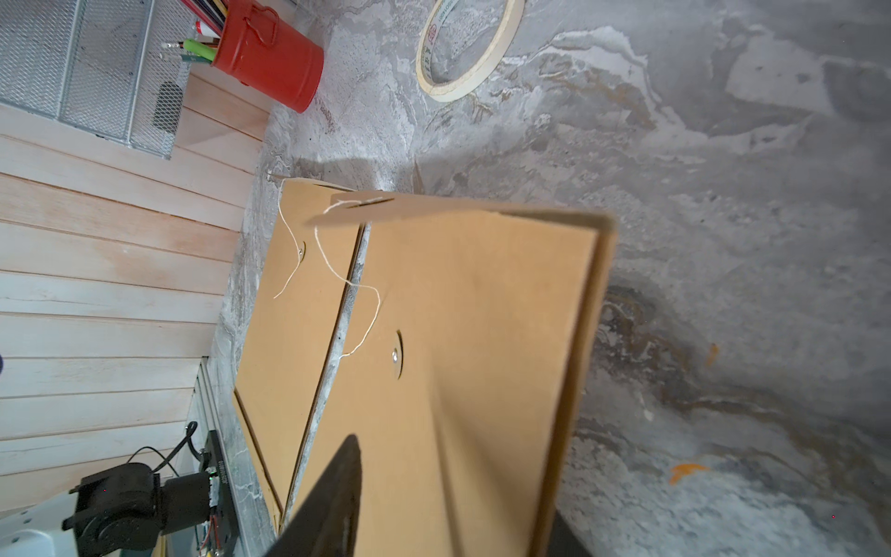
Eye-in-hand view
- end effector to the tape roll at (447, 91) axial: 7.7 inches.
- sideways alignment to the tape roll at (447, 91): 0.5 inches to the right.
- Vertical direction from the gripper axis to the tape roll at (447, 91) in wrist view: Up.
